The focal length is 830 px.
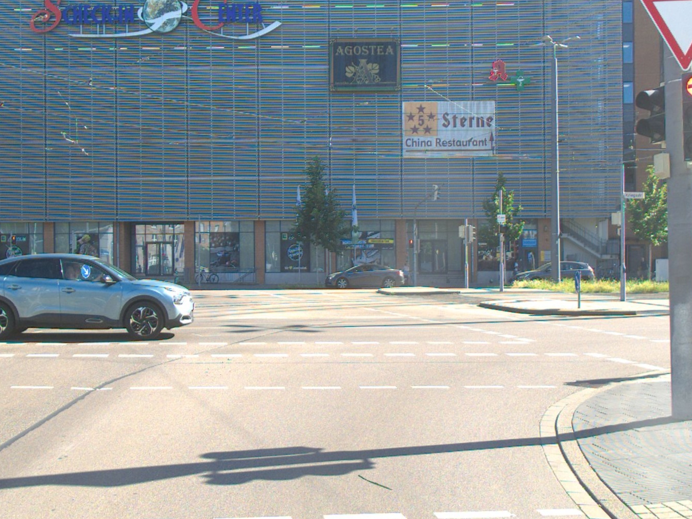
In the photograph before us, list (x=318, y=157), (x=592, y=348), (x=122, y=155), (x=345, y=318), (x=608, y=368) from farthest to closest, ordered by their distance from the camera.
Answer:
(x=122, y=155), (x=318, y=157), (x=345, y=318), (x=592, y=348), (x=608, y=368)

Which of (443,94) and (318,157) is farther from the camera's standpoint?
(443,94)

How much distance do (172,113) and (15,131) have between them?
12108 mm

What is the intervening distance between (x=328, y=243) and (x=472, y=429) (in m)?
46.8

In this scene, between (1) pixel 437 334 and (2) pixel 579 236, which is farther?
(2) pixel 579 236

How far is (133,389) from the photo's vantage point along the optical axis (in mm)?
9613

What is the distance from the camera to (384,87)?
205ft

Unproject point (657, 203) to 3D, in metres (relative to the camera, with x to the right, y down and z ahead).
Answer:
(20.51, -3.55, 55.88)

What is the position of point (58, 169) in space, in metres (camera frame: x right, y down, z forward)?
(-21.72, -6.51, 61.84)

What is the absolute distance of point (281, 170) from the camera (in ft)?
205

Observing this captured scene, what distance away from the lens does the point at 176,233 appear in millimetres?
64842

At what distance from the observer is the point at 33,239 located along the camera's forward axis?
6267 centimetres

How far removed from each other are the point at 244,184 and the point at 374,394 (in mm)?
53622

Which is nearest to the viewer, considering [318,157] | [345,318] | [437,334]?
[437,334]

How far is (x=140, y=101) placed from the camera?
62.1 metres

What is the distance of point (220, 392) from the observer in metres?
9.59

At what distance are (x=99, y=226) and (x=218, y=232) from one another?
357 inches

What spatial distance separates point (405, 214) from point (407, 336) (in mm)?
46931

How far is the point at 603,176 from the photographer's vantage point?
2498 inches

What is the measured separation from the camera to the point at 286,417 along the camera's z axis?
325 inches

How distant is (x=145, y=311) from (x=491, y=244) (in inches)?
1664

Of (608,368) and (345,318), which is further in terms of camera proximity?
(345,318)

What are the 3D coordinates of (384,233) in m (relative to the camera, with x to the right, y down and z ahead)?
(2.95, -1.89, 63.42)
